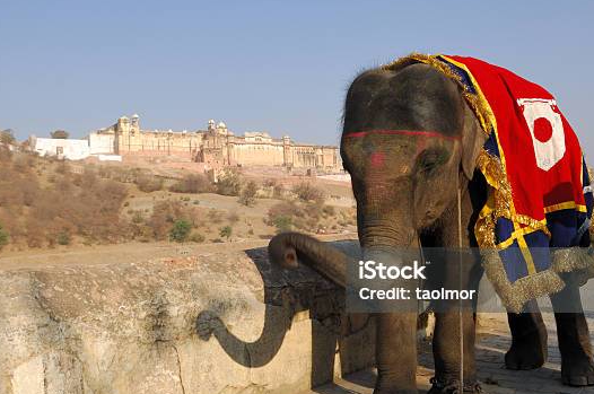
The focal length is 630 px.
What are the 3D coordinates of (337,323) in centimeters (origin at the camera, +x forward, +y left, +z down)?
(495, -31, 99)

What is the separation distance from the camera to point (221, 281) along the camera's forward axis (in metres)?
4.09

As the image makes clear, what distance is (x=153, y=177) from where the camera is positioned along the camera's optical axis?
2220 inches

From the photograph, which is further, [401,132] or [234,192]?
[234,192]

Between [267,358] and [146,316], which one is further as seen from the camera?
[267,358]

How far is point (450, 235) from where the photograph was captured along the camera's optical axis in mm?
4302

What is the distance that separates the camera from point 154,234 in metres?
36.7

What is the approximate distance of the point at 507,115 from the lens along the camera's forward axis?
4579 mm

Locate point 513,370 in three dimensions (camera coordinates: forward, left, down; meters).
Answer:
(5.37, -1.83, 1.47)

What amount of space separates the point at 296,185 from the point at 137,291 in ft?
215

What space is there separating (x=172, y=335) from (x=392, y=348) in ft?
4.46

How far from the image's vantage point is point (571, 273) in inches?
204

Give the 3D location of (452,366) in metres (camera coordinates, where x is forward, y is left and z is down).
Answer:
(4.16, -1.02, 1.11)

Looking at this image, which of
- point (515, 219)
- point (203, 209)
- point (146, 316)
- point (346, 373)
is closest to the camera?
point (146, 316)

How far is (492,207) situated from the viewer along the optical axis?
13.9ft

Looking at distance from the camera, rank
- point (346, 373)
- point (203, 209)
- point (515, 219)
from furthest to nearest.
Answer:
point (203, 209) > point (346, 373) > point (515, 219)

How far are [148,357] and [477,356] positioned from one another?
11.7 feet

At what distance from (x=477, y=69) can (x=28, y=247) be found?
31516 mm

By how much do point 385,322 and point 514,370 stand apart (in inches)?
80.1

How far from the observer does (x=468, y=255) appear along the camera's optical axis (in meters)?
4.33

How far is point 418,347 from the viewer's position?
6.06 meters

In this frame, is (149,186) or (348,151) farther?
(149,186)

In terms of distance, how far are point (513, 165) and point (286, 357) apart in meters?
2.07
